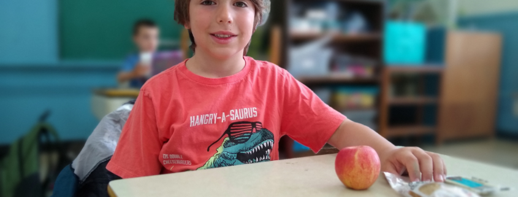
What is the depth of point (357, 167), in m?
0.53
